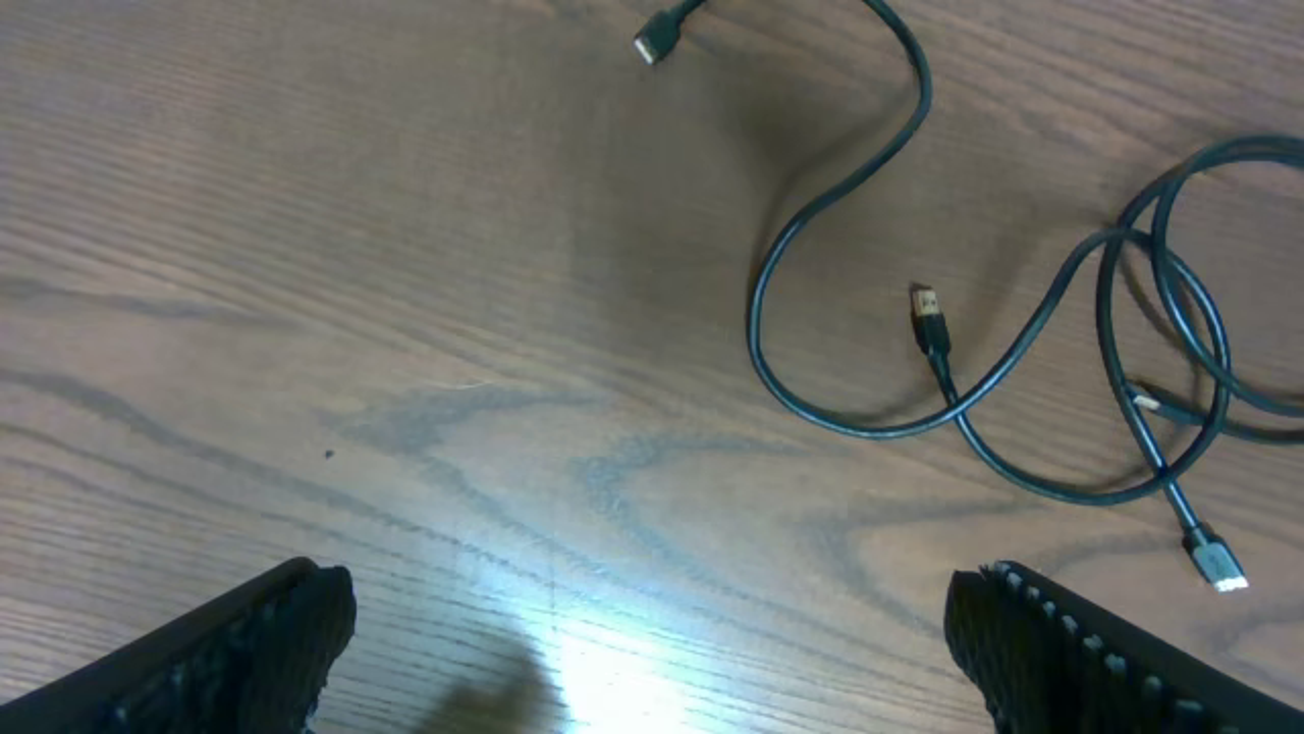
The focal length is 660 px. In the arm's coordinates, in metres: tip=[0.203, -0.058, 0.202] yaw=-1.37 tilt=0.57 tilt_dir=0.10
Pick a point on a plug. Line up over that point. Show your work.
Plug: at (1207, 547)
Spot straight below the gripper: (623, 491)
Gap right in the image: about 0.280 m
Gap up in the image: about -0.025 m
Image right, in the arm's axes = (cos(yaw), sin(yaw)) = (cos(-1.37), sin(-1.37)) = (0.199, -0.980)
Image up, in the arm's axes = (-sin(yaw), cos(yaw)) = (0.980, 0.199)
Move = gap right * image right + gap up * image up = 0.280 * (0.199, -0.980) + (-0.025) * (0.980, 0.199) = (0.031, -0.279) m
New position = tip + move = (0.203, -0.058) + (0.031, -0.279) = (0.234, -0.337) m
Distance to move = sqrt(0.031^2 + (-0.279)^2) = 0.281 m
Lined up before the move (within 0.02 m)? 0.281 >= 0.02, so no
